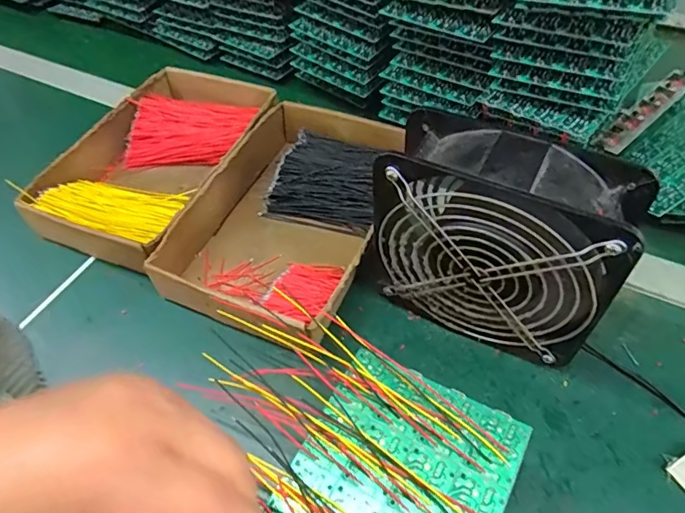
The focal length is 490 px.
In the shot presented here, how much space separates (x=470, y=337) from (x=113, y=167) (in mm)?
397

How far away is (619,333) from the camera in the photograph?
0.375 metres

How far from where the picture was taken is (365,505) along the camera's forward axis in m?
0.247

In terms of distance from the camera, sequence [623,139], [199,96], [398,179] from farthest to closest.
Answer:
[199,96] > [623,139] > [398,179]

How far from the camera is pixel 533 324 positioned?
0.327 m

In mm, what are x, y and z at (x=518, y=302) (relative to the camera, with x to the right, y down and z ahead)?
(113, 29, 317)

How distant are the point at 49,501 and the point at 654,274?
42.9cm

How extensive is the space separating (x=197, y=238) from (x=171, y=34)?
40.2 cm

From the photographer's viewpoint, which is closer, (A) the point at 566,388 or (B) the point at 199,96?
(A) the point at 566,388

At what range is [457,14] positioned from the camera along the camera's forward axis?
43.8cm

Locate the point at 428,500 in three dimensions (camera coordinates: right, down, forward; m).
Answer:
(0.043, 0.122, 0.246)

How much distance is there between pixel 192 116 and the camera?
52.1 cm

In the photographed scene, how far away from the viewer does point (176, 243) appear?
41.3 cm

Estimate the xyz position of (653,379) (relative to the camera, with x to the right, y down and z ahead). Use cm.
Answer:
(22.0, 8.7, 34.9)

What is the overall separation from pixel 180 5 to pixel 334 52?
0.813ft

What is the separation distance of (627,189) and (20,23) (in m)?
0.982

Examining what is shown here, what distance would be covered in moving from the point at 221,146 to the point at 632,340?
1.335 feet

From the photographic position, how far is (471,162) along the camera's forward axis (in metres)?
0.280

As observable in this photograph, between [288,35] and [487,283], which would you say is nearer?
[487,283]

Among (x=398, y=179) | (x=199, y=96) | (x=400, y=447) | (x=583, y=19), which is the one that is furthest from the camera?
(x=199, y=96)

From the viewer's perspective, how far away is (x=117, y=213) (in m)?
0.446

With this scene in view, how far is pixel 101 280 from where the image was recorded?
43.0 centimetres

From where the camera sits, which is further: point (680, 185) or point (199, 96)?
point (199, 96)
